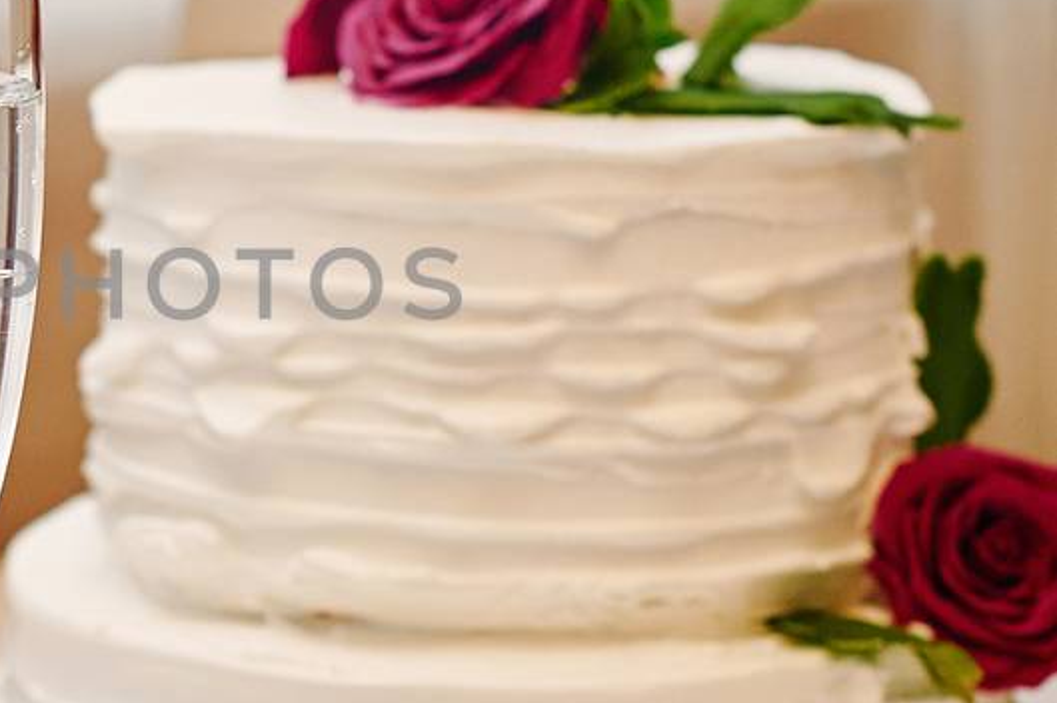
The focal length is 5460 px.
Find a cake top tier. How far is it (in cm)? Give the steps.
Position in the image: (498, 352)
Edges: (96, 346), (914, 358)
Size in pixels = √((914 - 96)² + (358 - 346)²) = 818 px
Real size ≈ 16.3 cm
Depth = focal length × real size / size in pixels = 5460 × 16.3 / 818 = 108.8 cm
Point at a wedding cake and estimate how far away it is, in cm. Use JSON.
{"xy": [522, 570], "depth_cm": 108.5}
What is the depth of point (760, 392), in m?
1.09
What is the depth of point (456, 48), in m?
1.12
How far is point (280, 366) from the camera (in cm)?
109.1
